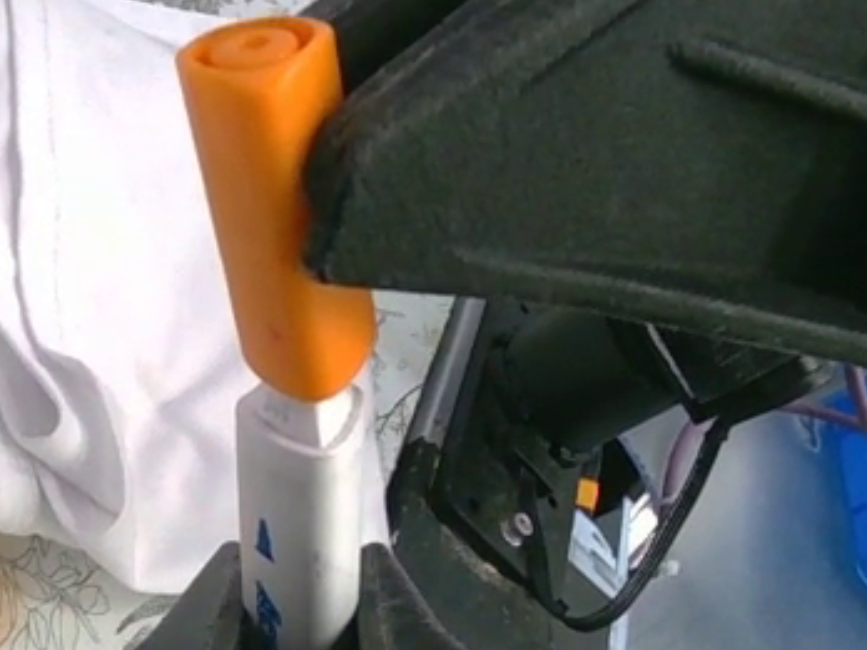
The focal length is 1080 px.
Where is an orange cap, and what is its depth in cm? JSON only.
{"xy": [272, 193], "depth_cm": 8.3}
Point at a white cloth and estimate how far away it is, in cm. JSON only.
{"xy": [56, 295], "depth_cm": 30.0}
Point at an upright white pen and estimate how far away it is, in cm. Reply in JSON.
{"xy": [307, 491], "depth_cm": 9.9}
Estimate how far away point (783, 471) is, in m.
0.684
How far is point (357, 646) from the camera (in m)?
0.113
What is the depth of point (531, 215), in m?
0.090
